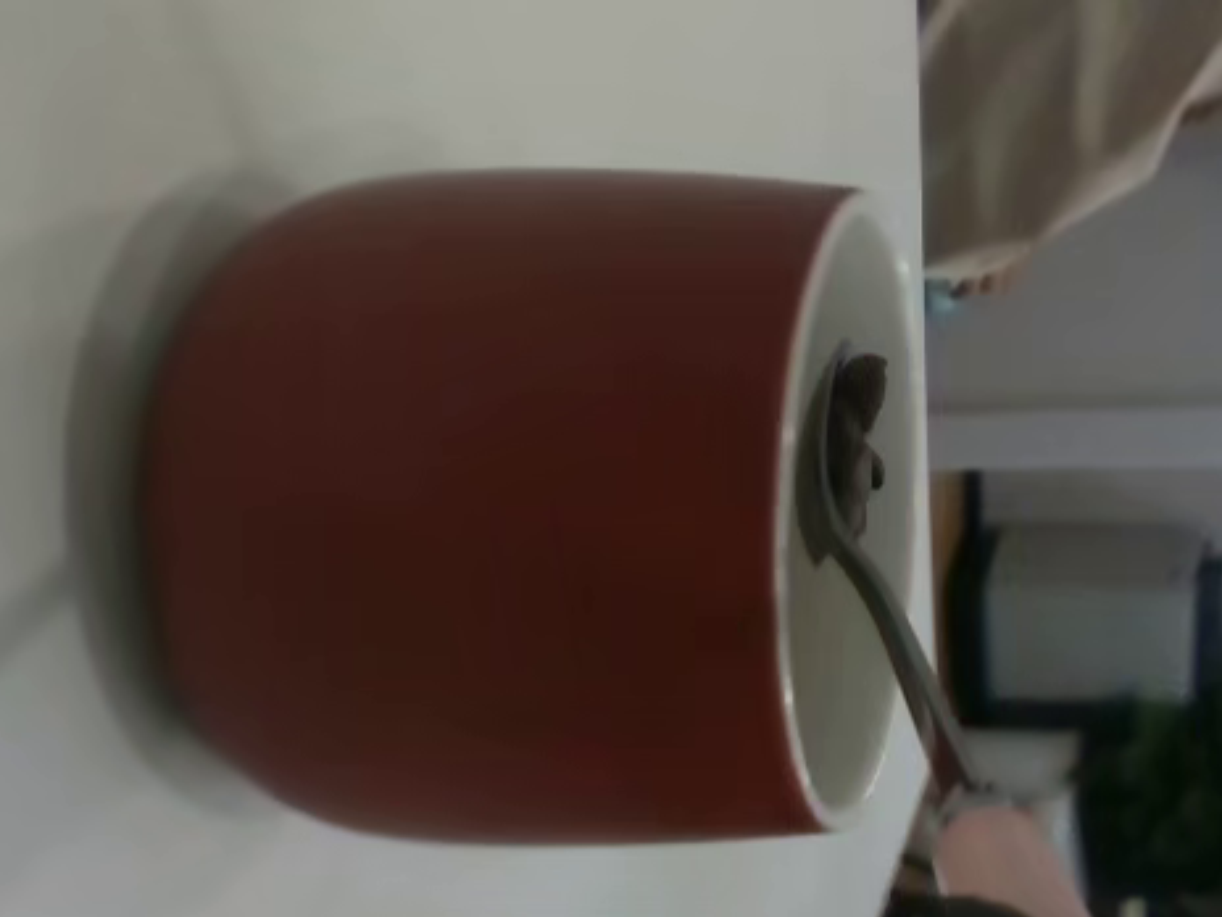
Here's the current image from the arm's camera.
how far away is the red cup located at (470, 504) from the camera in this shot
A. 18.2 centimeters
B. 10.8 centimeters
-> A
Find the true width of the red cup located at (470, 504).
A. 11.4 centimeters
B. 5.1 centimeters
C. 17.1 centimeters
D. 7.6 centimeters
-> A
